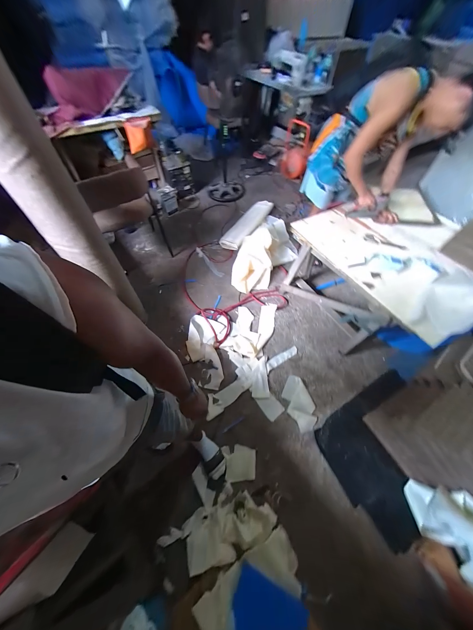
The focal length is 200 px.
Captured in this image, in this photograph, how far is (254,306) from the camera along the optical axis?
1.57m

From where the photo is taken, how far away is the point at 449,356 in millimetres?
1133

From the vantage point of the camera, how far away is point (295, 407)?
3.974 feet

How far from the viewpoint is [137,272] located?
1.76 m

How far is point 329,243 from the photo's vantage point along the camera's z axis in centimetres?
120.4

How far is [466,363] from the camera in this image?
105.5 centimetres

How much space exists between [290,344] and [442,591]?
1132mm

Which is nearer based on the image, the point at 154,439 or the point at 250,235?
the point at 154,439

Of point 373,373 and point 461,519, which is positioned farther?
point 373,373

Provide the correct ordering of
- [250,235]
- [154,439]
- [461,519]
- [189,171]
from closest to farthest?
[154,439] → [461,519] → [250,235] → [189,171]

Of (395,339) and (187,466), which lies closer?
(187,466)

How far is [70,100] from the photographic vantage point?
1.39 meters

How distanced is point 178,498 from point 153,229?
2083mm

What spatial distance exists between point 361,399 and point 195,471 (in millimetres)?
1052

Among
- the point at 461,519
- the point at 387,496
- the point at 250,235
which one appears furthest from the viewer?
the point at 250,235

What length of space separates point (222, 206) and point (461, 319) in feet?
7.11

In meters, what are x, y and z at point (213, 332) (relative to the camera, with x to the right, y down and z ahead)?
(-0.162, 0.123, 1.431)

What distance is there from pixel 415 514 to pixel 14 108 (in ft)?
6.96

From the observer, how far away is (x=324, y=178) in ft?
4.34

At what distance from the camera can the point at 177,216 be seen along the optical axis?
2.20m

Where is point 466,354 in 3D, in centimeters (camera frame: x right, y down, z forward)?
(121.1, 21.0, 107.4)

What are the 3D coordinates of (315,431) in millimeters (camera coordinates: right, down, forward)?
(438, 648, 1134)

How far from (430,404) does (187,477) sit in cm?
132.5
